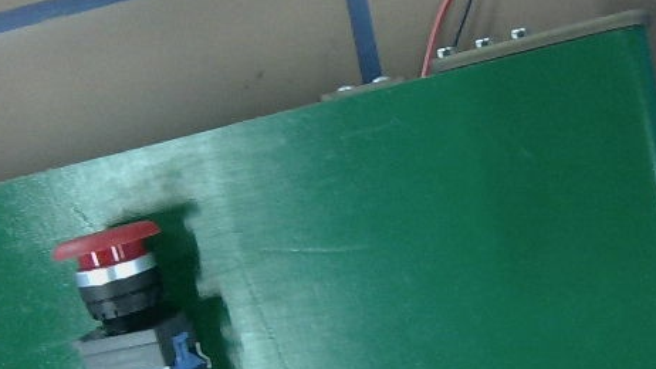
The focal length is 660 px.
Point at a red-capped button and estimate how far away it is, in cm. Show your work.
Position in the image: (121, 244)
Endpoints: (66, 259), (158, 233)
Apparent size = √((158 − 66)² + (259 − 233)²) = 96 px
Real size ≈ 3.6 cm
Depth = focal length × real size ÷ apparent size = 660 × 3.6 ÷ 96 = 24.8 cm
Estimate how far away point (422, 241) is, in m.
0.26
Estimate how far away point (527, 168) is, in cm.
24.8
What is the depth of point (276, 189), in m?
0.26
